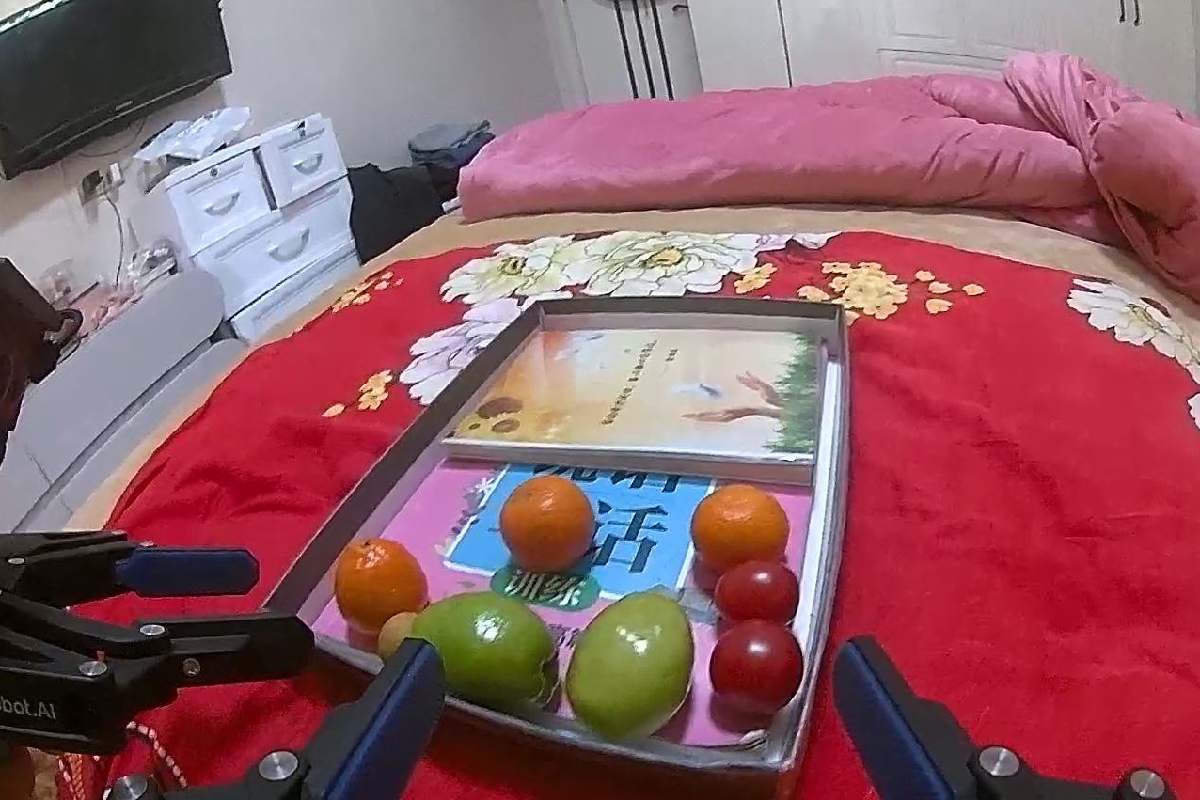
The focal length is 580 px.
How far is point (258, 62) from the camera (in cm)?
119.0
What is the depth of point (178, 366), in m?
0.97
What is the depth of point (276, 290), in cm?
121.3
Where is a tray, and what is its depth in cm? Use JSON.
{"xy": [432, 494], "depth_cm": 30.5}
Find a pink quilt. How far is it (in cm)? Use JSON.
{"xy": [1064, 129], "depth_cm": 51.5}
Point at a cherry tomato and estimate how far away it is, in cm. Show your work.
Location: (761, 587)
Opposite edges: (715, 591), (798, 591)
Size in pixels = 798 - 715 = 83 px
True size ≈ 3.0 cm
Distance from the camera = focal length · true size / size in pixels = 580 · 3.0 / 83 = 21.0 cm
